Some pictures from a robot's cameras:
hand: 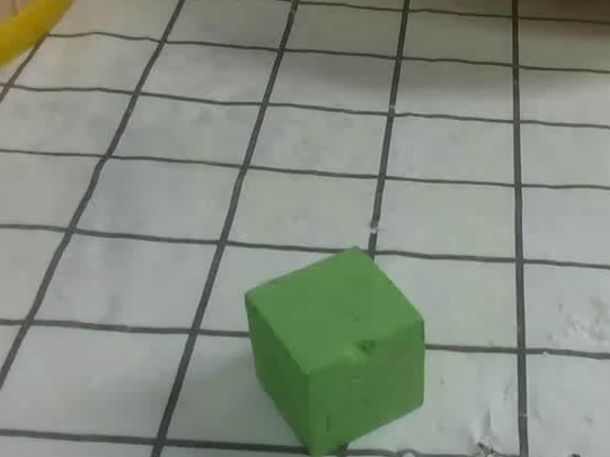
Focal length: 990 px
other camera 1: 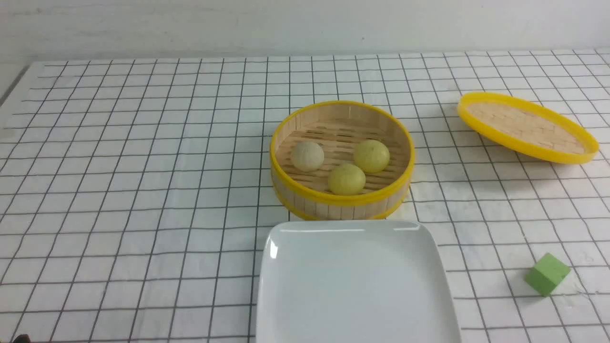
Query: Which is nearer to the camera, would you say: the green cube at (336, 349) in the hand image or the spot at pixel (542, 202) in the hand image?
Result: The green cube at (336, 349) in the hand image.
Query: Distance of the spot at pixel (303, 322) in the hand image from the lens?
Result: ~25.0 cm.
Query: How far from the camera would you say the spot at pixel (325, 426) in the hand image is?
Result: ~25.4 cm.
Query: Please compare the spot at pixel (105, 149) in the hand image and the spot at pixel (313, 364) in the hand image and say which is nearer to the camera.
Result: The spot at pixel (313, 364) in the hand image.
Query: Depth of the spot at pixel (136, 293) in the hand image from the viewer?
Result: ~31.3 cm.
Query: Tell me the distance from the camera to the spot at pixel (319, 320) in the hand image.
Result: ~25.0 cm.
